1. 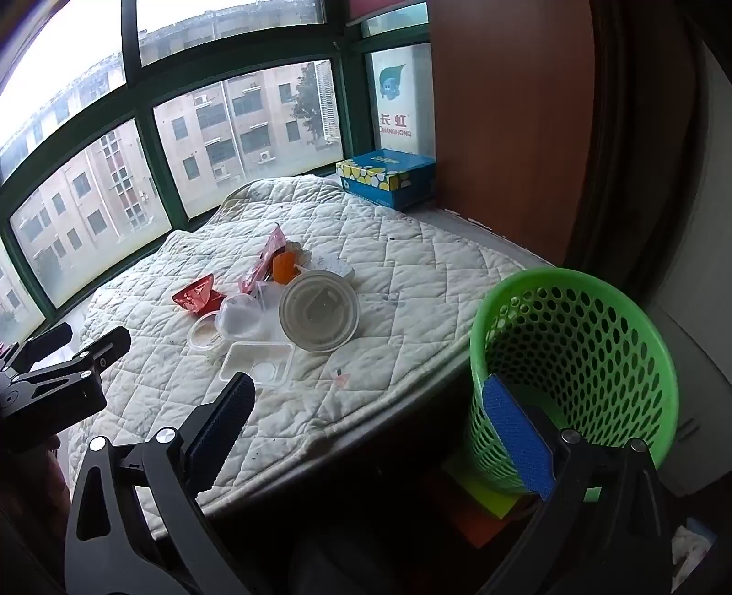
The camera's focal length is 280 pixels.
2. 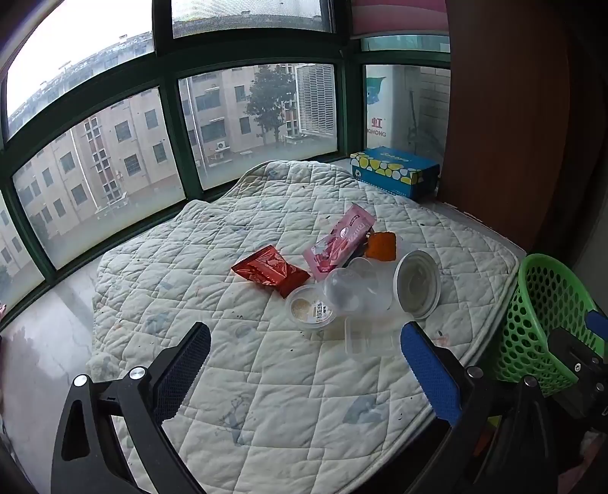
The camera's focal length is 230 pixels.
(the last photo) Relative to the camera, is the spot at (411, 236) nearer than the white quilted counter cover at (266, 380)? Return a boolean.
false
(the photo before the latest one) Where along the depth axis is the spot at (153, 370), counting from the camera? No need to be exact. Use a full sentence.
The range from the camera to the spot at (153, 370) is 32 cm.
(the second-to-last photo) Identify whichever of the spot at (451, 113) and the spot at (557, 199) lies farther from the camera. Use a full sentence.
Between the spot at (451, 113) and the spot at (557, 199), the more distant from the lens is the spot at (451, 113).
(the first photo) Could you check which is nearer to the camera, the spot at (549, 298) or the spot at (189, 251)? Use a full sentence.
Of the spot at (189, 251) and the spot at (549, 298), the one nearer the lens is the spot at (549, 298).
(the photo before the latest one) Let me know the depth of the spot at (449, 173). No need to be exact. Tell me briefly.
The depth at the spot at (449, 173) is 50 cm.
